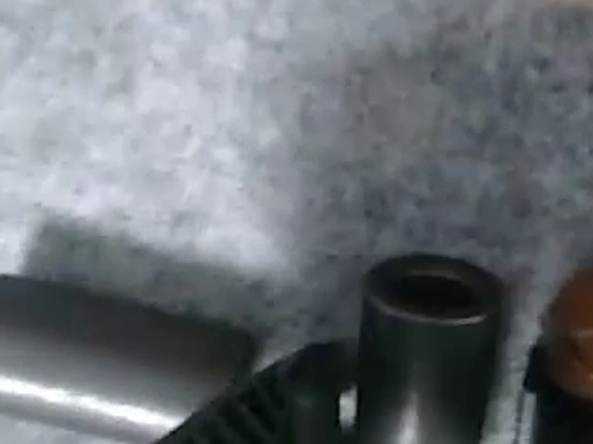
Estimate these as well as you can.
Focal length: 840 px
Operator: Let me know whether point (329, 418) is farther from the camera than 0.28 metres. True or false?
Robot: false
Operator: How far is point (323, 289) from where the picture was taken?
Robot: 0.119 metres
Operator: Point (10, 126) — depth?
Robot: 0.116 metres
Operator: Distance from point (329, 418) to point (113, 435)?
Robot: 0.029 metres
Operator: Not the pixel distance, the real one: how far is point (10, 126) from point (443, 193)?
Robot: 0.057 metres
